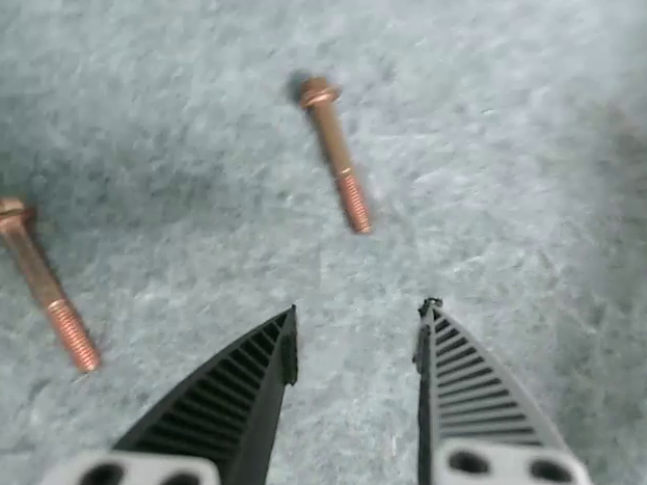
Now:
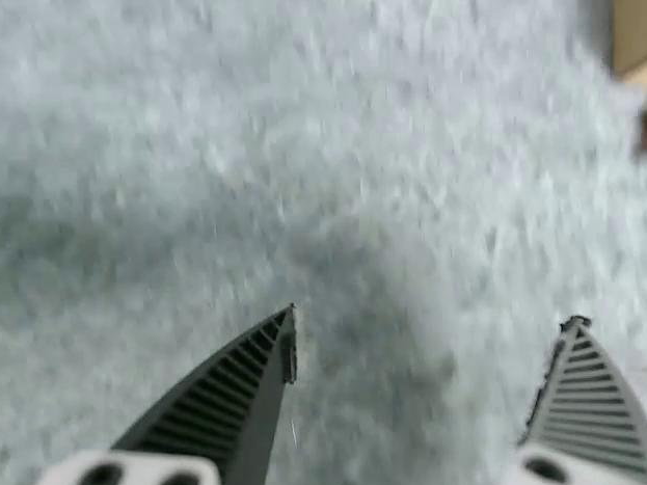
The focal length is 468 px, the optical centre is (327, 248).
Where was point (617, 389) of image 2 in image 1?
on the gripper
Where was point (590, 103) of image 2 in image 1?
out of view
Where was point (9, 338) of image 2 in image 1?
[166, 293]
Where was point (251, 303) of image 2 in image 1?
[377, 315]
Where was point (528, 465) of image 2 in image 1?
on the gripper
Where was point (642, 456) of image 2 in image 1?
on the gripper
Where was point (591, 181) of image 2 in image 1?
out of view
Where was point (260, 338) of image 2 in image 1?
on the gripper
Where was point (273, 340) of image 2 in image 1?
on the gripper
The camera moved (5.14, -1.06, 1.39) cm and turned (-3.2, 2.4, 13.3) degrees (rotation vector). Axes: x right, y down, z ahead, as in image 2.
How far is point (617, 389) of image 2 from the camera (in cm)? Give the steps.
Match in image 1: it moves with the camera, so can't triangulate
Estimated depth ≈ 9.3 cm
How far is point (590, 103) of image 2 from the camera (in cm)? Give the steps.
Match in image 1: out of view, so can't triangulate
Estimated depth ≈ 25.8 cm
